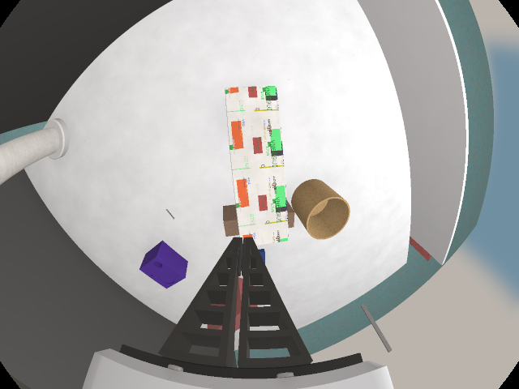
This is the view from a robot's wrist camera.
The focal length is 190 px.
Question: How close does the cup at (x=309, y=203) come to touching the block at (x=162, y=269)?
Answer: Around 11 inches.

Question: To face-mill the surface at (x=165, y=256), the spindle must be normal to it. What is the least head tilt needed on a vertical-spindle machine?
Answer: Around 89 deg.

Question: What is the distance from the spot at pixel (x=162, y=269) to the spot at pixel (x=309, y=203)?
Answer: Around 13 inches.

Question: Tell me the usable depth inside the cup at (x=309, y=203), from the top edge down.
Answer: Around 3 inches.

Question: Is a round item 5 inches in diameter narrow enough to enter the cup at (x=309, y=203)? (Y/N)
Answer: N.

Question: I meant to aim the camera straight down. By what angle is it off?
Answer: Around 27 deg.

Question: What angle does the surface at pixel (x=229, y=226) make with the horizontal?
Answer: Around 0 deg.

